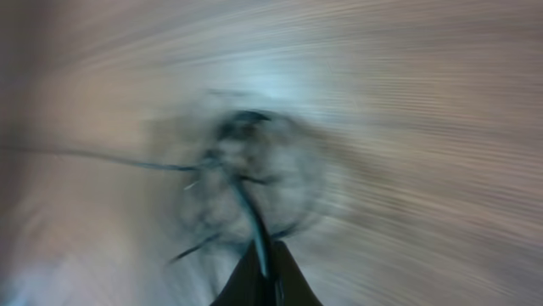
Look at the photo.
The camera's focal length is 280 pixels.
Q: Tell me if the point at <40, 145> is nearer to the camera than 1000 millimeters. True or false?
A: True.
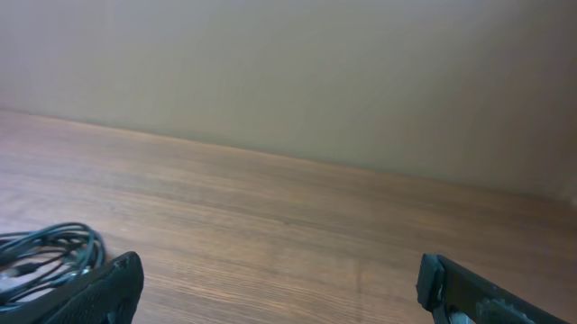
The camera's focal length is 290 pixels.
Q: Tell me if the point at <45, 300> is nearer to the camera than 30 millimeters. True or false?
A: False.
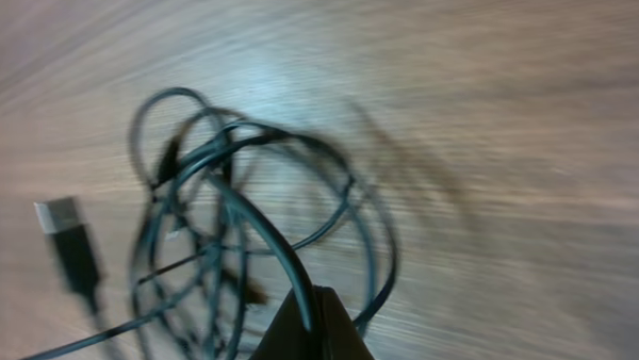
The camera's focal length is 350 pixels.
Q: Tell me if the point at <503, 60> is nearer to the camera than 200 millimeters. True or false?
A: True.
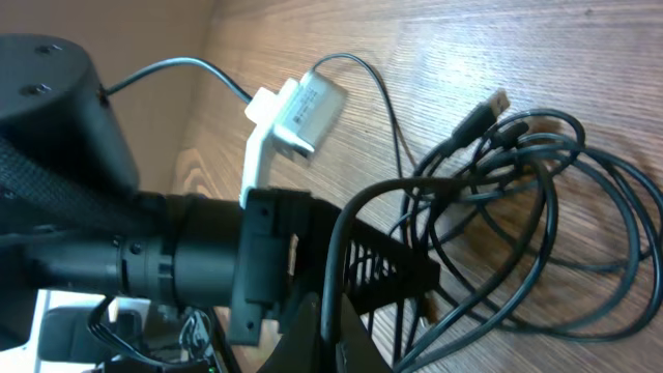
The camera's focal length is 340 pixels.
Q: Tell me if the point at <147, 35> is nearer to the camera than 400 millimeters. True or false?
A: False.
